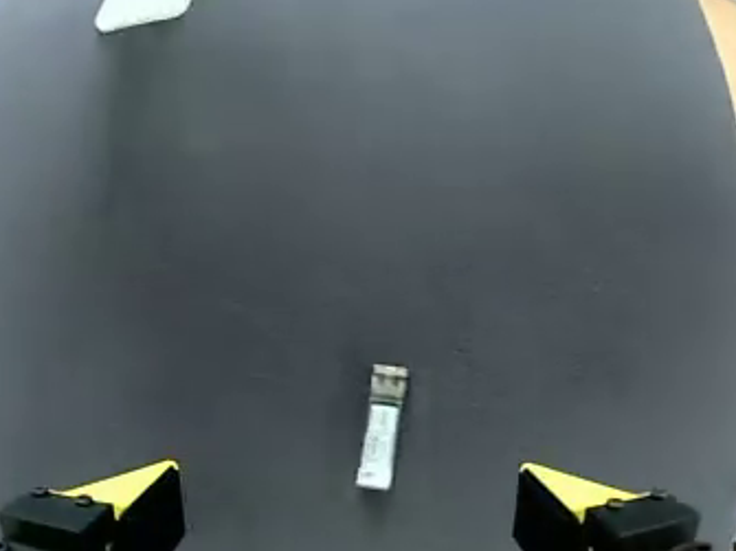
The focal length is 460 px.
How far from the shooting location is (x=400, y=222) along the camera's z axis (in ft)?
0.729

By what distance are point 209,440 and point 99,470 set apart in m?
0.073

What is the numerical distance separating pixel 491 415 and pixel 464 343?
0.036m

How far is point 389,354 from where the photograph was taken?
20.9 cm

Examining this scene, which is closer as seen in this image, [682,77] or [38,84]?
[682,77]

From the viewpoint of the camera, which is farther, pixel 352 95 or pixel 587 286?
pixel 352 95

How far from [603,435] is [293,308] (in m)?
0.162

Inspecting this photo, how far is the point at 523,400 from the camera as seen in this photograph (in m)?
0.199

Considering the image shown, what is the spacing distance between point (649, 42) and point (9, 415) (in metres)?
0.476

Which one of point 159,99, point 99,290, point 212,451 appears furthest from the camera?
point 159,99

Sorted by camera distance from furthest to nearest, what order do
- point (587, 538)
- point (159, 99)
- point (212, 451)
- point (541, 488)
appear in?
point (159, 99) → point (212, 451) → point (541, 488) → point (587, 538)

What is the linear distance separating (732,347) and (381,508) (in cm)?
20.7

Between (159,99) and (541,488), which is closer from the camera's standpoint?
(541,488)

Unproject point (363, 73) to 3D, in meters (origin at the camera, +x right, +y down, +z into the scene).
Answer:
(-0.002, -0.114, 0.243)

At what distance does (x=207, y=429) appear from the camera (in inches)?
8.09

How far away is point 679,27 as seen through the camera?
0.787ft

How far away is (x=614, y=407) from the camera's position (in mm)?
194

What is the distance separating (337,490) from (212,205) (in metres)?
0.157

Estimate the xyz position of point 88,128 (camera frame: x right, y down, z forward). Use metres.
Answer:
(-0.181, -0.100, 0.253)

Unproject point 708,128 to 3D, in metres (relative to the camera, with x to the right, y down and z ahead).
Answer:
(0.215, -0.096, 0.223)

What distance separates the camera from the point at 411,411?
0.202m

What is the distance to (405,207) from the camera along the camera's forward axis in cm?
22.4

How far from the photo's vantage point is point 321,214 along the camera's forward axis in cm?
22.6
